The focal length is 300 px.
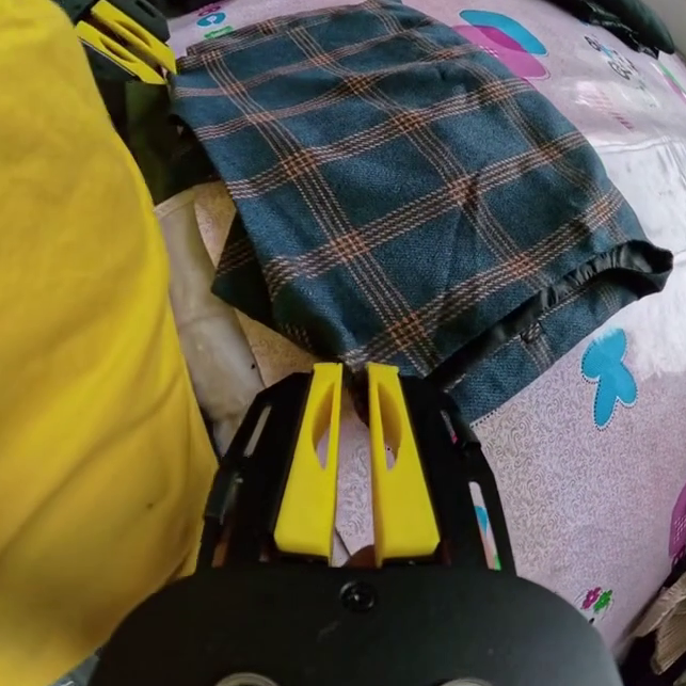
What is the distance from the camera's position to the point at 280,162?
0.621 ft

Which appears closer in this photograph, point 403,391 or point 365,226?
point 403,391

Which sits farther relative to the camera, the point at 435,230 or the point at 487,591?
the point at 435,230

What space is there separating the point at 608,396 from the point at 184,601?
321 millimetres

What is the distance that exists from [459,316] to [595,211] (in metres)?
0.15

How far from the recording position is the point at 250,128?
0.641ft

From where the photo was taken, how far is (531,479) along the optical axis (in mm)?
198

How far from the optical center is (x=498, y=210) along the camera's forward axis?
18.3 centimetres

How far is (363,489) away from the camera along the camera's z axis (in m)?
0.19

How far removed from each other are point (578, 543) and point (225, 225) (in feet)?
1.38

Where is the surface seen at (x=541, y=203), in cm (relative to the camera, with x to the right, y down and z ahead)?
(14.7, -10.7, 18.1)

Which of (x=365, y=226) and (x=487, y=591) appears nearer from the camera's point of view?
(x=487, y=591)

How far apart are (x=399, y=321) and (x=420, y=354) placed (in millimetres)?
25

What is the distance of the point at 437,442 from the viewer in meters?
0.08

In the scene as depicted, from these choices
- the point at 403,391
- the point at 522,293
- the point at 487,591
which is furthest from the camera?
the point at 522,293

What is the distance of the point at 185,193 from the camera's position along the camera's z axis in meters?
0.21

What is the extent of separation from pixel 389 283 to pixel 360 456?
0.12m

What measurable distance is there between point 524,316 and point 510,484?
0.13 m

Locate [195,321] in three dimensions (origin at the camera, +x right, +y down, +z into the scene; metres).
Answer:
(-0.109, -0.017, 0.207)

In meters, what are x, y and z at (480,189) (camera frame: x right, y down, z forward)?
(0.096, -0.110, 0.184)

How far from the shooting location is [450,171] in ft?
0.61

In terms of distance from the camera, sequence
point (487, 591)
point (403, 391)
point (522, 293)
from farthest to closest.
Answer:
point (522, 293) → point (403, 391) → point (487, 591)

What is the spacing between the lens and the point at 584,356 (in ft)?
0.67
